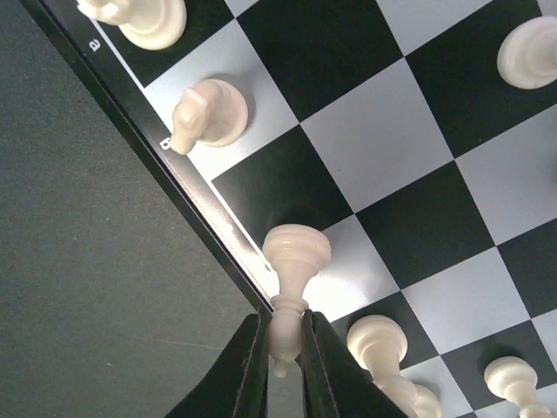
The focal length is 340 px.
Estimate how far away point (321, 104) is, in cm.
9.2
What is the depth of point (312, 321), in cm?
8.1
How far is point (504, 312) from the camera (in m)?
0.111
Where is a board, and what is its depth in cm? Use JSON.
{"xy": [389, 141], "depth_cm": 9.5}
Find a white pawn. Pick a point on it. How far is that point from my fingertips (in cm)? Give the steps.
Where the fingertips would meet: at (284, 328), depth: about 9.6 cm
White pawn: at (511, 379), depth: about 11.4 cm
Ahead = object depth - fingertip depth = 11.4 - 9.6 = 1.8 cm
Right of the fingertips: about 7.7 cm
Down from the fingertips: about 2.4 cm
Total distance = sqrt(ahead^2 + right^2 + down^2) = sqrt(1.8^2 + 7.7^2 + 2.4^2) = 8.3 cm
